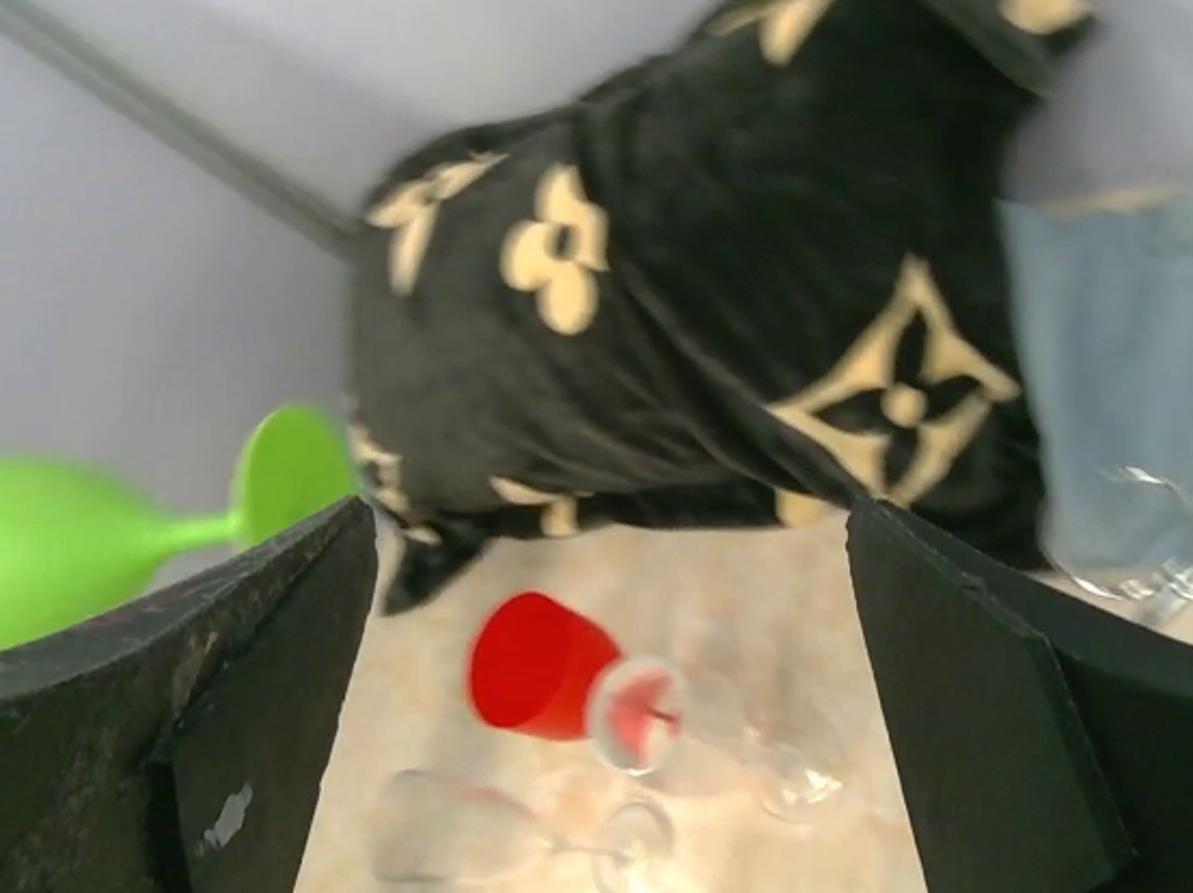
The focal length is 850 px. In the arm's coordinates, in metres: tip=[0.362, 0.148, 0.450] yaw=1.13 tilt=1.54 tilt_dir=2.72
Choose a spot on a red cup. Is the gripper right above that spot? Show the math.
Red cup: at (540, 654)
Going straight down, the gripper lands at: (1102, 862)
Offset right in the picture ≈ -0.244 m
Offset up in the picture ≈ 0.112 m
Picture right, in the arm's axes = (cos(yaw), sin(yaw)) = (cos(1.13), sin(1.13)) = (0.427, 0.904)
Picture up, in the arm's axes = (-sin(yaw), cos(yaw)) = (-0.904, 0.427)
Move = offset right × picture right + offset up × picture up = -0.244 × (0.427, 0.904) + 0.112 × (-0.904, 0.427) = (-0.205, -0.173) m
Goal = tip + move = (0.362, 0.148) + (-0.205, -0.173) = (0.157, -0.025) m
Length of the move = √((-0.205)² + (-0.173)²) = 0.268 m
Lined up (within 0.02 m)? 0.268 ≥ 0.02, so no
